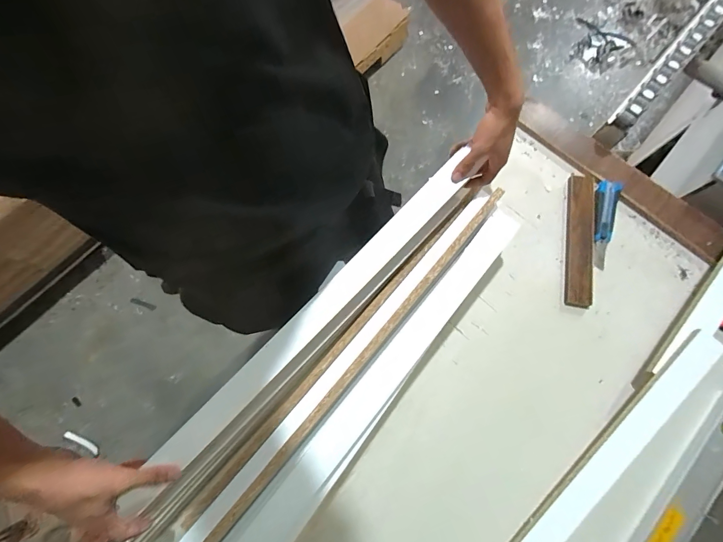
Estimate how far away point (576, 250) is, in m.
0.670
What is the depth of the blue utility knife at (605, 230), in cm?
68.3
